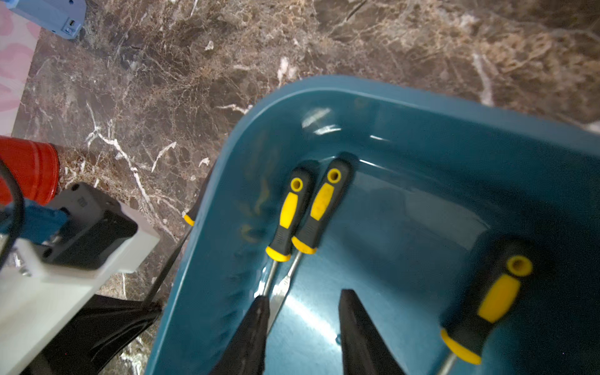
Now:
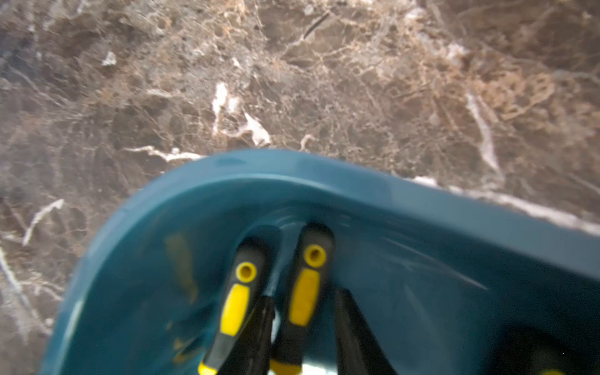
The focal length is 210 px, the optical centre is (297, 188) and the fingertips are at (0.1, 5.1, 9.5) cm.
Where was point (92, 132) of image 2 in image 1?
[196, 96]
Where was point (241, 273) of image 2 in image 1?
[293, 185]
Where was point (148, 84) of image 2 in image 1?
[234, 61]
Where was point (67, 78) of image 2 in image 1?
[182, 61]
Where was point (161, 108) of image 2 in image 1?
[242, 77]
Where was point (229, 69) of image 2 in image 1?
[290, 47]
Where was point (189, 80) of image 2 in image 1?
[262, 57]
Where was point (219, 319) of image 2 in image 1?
[279, 217]
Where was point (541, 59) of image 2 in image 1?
[542, 21]
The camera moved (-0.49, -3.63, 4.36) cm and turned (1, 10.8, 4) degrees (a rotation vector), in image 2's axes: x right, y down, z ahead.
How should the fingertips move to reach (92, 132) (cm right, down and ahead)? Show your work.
Match in image 1: (196, 96)
Lens distortion: small
Without the rotation = (196, 96) rotated by (-1, -10.8, -4) degrees = (136, 99)
Shift in x = 136 − 92 = 44 px
Pixels from centre = 136 − 297 = -161 px
Depth = (focal length × move right − pixels from centre × move ahead) ÷ shift = (210 × (-0.49) − (-161) × 4.36) ÷ 44 = (-102.9 − (-701.96)) ÷ 44 = 599.06 ÷ 44 = 13.6 cm
Right of the camera ≈ -13.3 cm
Down from the camera ≈ -3.4 cm
Offset = (right, down, depth) − fingertips = (-13.3, -3.4, 13.6) − (0.1, 5.1, 9.5) = (-13.4, -8.5, 4.1) cm
Would the fingertips close on that exact spot? no
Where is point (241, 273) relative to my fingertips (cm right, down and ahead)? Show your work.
Match in image 1: (293, 185)
Lens distortion: small, but non-square pixels can throw off triangulation
Depth by eye ≈ 9.2 cm
Right of the camera ≈ -2.5 cm
Down from the camera ≈ 3.5 cm
Offset = (right, down, depth) − fingertips = (-2.5, 3.5, 9.2) − (0.1, 5.1, 9.5) = (-2.6, -1.6, -0.3) cm
Would the fingertips close on that exact spot? maybe
